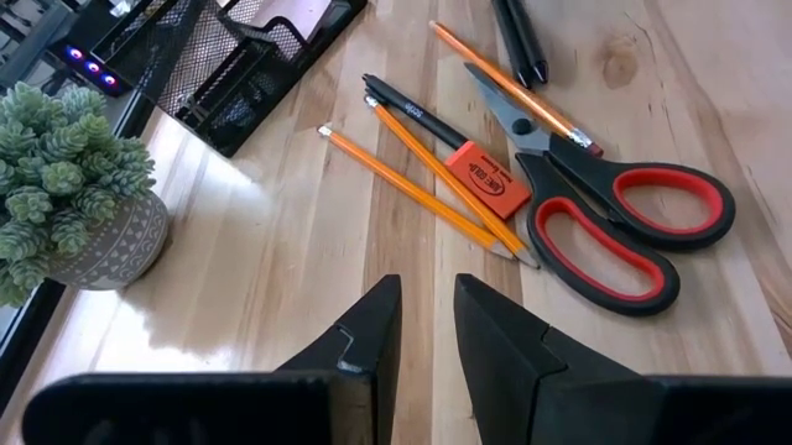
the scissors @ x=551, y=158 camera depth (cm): 20.9
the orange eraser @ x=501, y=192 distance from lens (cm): 21.3
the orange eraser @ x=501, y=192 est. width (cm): 2.0
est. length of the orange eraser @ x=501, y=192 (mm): 47
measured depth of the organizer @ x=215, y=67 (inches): 14.6
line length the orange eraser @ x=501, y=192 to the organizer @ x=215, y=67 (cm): 30.3
